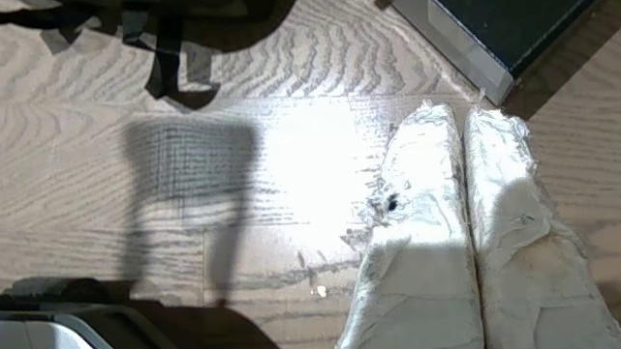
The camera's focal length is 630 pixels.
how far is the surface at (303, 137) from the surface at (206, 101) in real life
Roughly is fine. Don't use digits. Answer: one hundred eleven millimetres
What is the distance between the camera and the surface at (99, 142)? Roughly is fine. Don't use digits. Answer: seven hundred millimetres
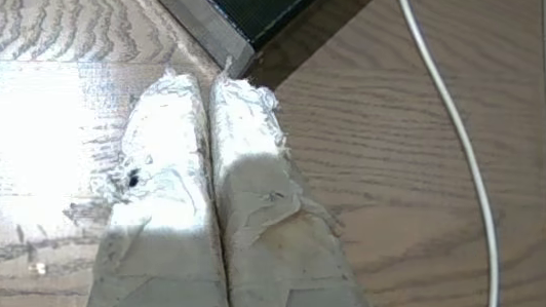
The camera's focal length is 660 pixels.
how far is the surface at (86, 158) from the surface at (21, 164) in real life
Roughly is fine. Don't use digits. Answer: sixty-five millimetres
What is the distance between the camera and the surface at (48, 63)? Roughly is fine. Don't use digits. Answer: six hundred twenty-six millimetres
